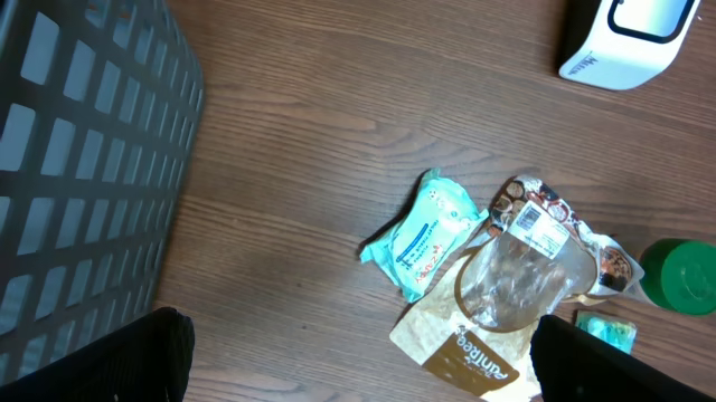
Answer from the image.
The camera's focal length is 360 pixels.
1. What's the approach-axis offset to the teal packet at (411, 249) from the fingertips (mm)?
About 226 mm, forward only.
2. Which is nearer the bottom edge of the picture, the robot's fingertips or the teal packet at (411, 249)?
The robot's fingertips are nearer the bottom of the picture than the teal packet at (411, 249).
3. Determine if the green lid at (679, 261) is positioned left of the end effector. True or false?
false
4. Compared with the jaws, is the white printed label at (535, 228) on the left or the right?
Right, no doubt.
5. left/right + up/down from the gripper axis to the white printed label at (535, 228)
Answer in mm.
It's 172 mm right and 107 mm down.
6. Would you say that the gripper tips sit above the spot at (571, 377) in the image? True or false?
True.
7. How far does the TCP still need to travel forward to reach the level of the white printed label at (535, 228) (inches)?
Around 9 in forward.
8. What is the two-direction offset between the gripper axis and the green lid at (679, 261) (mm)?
In the gripper's own frame, pointing the fingers straight at the green lid at (679, 261) calls for a shift of 280 mm right and 113 mm down.
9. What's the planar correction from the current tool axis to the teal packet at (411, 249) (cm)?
The gripper should go 5 cm right and 12 cm down.
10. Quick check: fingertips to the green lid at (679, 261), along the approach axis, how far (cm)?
19 cm more.
